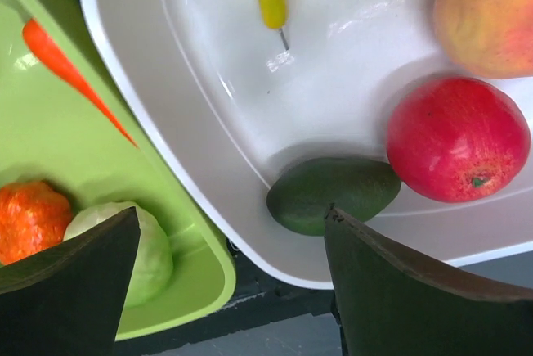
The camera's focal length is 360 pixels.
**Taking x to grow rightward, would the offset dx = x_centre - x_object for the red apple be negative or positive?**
Negative.

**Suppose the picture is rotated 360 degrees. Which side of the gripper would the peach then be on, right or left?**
Right.

